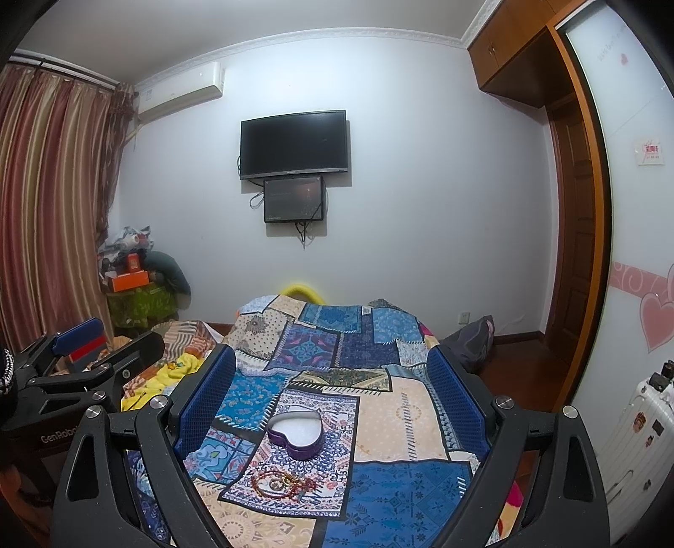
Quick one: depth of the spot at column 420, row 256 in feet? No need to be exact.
6 ft

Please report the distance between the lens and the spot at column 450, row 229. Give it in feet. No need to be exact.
5 ft

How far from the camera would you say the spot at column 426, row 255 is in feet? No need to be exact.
6 ft

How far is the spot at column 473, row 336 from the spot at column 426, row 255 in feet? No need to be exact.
2 ft

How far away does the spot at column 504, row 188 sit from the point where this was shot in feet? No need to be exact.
5 ft

